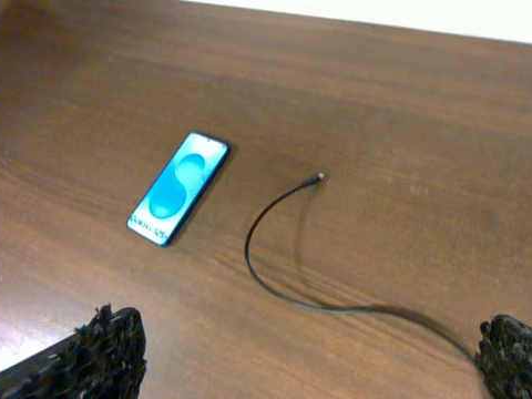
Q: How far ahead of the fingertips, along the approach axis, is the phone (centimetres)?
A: 34.7 cm.
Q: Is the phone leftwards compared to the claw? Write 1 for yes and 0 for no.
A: 1
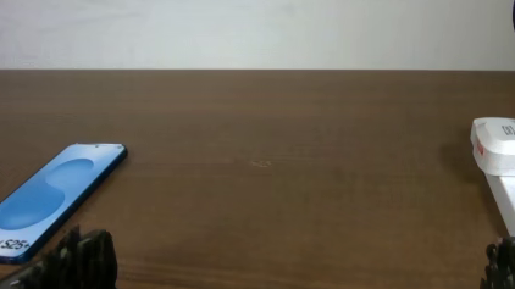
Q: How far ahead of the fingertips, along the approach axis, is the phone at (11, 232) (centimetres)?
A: 18.5 cm.
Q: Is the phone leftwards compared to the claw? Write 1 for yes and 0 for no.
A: 1
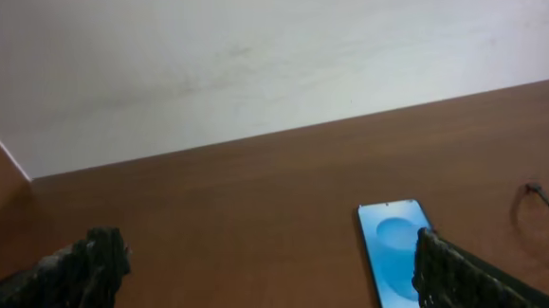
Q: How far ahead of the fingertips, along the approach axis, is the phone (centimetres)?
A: 20.9 cm.
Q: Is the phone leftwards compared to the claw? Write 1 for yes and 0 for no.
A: 0
